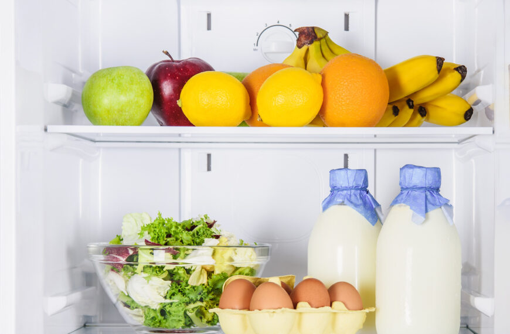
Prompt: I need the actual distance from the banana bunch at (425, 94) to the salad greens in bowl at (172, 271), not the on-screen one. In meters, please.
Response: 0.385 meters.

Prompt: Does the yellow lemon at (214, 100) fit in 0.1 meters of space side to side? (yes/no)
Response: Yes.

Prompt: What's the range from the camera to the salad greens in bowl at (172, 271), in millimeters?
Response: 933 millimeters.

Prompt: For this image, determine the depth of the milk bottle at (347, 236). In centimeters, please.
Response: 94.4 centimeters.

